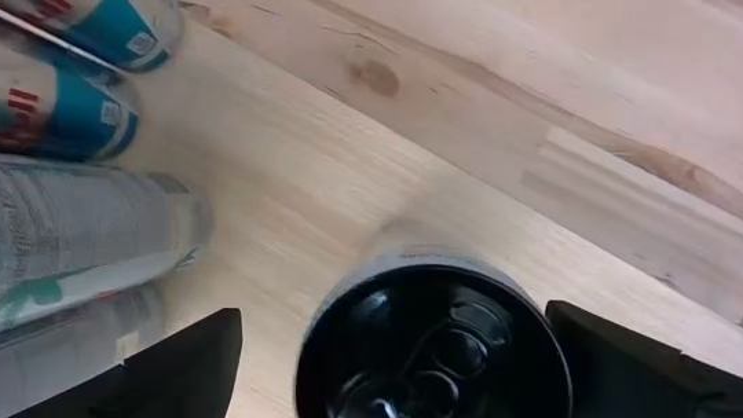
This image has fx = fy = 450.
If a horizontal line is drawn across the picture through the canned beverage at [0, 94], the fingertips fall below it.
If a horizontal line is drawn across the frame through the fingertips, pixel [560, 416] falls below it.
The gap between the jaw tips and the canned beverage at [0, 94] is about 0.167 metres.
